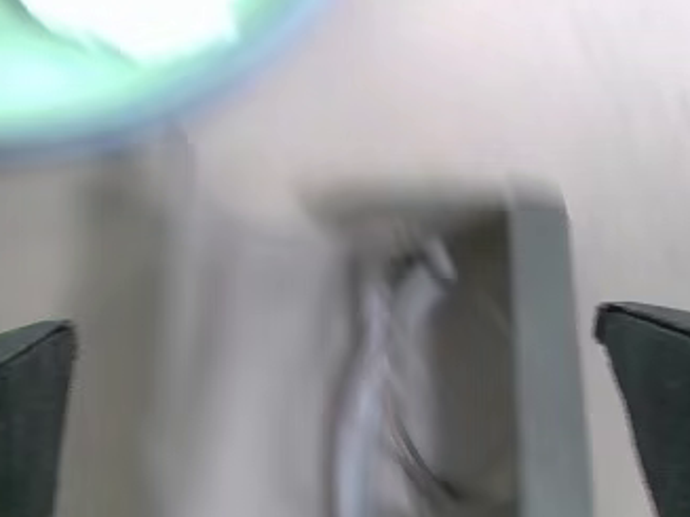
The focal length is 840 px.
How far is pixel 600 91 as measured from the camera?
244 millimetres

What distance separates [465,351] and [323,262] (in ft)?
0.14

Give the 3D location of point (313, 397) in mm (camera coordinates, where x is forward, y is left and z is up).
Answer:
(209, 8, -35)

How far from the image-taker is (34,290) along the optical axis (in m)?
0.21

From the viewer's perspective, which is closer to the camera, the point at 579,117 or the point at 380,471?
the point at 380,471

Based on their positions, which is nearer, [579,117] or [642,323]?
[642,323]

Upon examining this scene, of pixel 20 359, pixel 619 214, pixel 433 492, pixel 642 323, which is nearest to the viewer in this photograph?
pixel 20 359

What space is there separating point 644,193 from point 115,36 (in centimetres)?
15.0

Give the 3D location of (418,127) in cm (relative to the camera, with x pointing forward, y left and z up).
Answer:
(23.5, -2.0, 3.6)

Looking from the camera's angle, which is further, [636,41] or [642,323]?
[636,41]

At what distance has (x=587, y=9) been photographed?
0.833ft

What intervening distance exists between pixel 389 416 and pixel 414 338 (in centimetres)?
2.0

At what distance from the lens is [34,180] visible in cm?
21.9

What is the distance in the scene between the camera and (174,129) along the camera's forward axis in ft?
0.75

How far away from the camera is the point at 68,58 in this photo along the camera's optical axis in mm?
220

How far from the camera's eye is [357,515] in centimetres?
19.0

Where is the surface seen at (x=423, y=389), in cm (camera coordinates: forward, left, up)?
(19.8, -1.8, -3.1)

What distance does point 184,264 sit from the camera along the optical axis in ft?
0.71

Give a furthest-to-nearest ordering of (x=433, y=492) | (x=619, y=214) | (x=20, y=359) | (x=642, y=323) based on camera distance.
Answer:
(x=619, y=214) → (x=433, y=492) → (x=642, y=323) → (x=20, y=359)

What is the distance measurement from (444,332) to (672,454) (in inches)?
4.33

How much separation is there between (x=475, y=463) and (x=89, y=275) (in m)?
0.11

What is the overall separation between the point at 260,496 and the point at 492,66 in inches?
5.35

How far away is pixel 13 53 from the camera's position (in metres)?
0.22
